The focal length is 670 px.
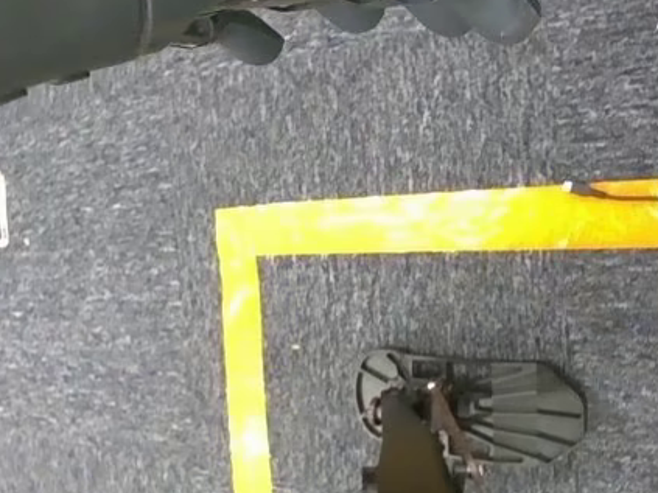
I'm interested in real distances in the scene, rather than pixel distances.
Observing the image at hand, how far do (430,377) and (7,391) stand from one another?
726 millimetres

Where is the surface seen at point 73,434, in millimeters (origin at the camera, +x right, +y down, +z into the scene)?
(-365, 270, 988)

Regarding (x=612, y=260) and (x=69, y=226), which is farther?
(x=69, y=226)

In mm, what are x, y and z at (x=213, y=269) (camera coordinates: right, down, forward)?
(-136, 28, 815)

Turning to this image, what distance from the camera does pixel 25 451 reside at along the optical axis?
1.05 meters

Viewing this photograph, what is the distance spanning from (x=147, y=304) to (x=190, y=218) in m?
0.14

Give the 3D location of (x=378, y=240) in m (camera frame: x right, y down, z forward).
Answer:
(0.052, -0.007, 0.690)

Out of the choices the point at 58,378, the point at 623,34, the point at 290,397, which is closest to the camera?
the point at 623,34

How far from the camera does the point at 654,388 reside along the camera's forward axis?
558 millimetres

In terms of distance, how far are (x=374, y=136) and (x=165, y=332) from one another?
0.38 meters

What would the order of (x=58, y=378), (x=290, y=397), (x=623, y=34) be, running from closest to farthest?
1. (x=623, y=34)
2. (x=290, y=397)
3. (x=58, y=378)

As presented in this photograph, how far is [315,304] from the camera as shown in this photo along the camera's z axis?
0.74 m

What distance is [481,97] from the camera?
0.62 m

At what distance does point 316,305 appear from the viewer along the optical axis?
0.74m

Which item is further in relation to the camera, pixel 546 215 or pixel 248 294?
pixel 248 294

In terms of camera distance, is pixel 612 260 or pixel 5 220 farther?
pixel 5 220

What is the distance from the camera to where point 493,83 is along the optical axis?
0.61m

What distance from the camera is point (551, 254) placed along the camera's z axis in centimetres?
59.6

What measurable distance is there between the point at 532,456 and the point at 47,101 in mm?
784

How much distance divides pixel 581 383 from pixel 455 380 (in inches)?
4.59

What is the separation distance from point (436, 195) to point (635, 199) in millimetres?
183

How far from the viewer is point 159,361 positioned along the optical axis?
0.88 meters

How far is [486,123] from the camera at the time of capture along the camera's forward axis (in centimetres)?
62.1
